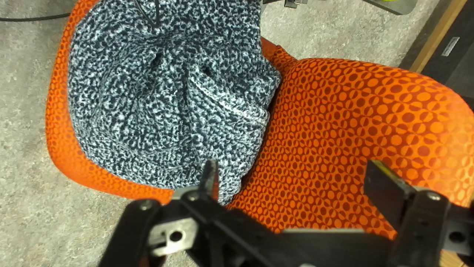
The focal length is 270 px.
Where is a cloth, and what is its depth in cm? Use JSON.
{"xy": [173, 82], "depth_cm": 46.3}
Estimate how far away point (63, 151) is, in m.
0.64
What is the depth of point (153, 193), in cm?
68.4
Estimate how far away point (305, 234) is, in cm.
9.5
